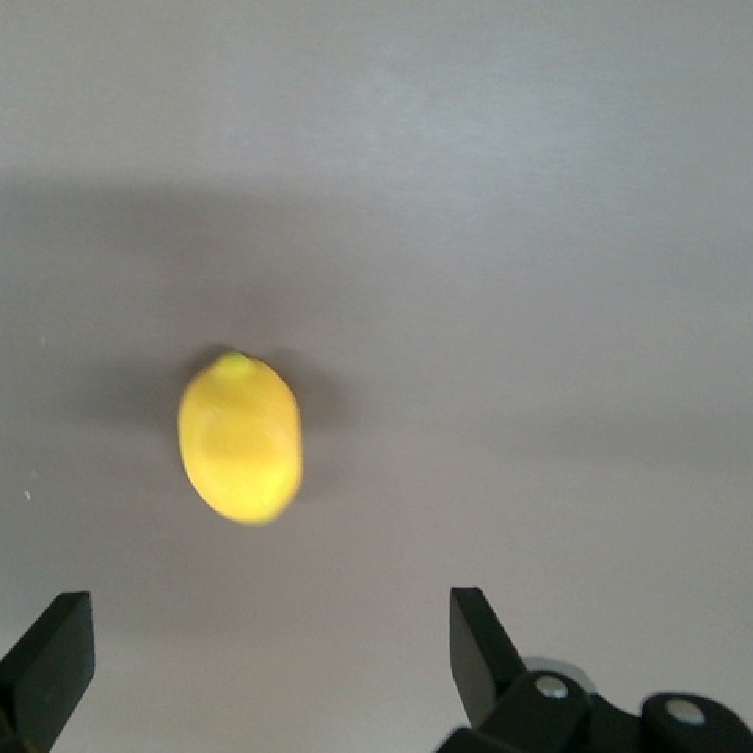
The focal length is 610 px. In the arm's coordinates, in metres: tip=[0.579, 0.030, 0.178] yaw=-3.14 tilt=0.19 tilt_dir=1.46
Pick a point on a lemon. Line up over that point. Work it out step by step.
Lemon: pixel (239, 416)
Spot straight below the gripper: (293, 409)
Offset right in the image ≈ -0.025 m
Offset up in the image ≈ 0.003 m
Image right, in the arm's axes = (cos(yaw), sin(yaw)) = (cos(-3.14), sin(-3.14)) = (-1.000, -0.002)
Image up, in the arm's axes = (-sin(yaw), cos(yaw)) = (0.002, -1.000)
Move = offset right * image right + offset up * image up = -0.025 * (-1.000, -0.002) + 0.003 * (0.002, -1.000) = (0.025, -0.003) m
Goal = tip + move = (0.579, 0.030) + (0.025, -0.003) = (0.604, 0.027) m
Length of the move = sqrt(0.025^2 + (-0.003)^2) = 0.025 m
Lined up already (within 0.02 m)? 0.025 >= 0.02, so no
